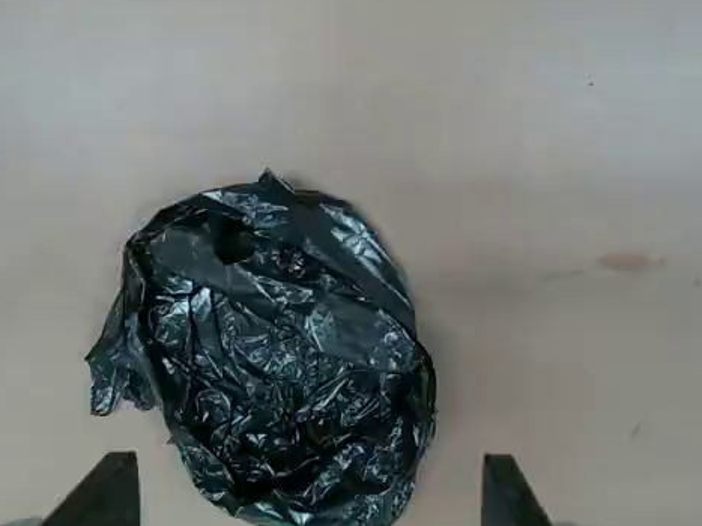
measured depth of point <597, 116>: 59.5 cm.
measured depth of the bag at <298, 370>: 62.3 cm.
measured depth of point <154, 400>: 62.5 cm.
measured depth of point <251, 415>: 63.4 cm.
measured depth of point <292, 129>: 58.1 cm.
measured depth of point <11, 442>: 63.7 cm.
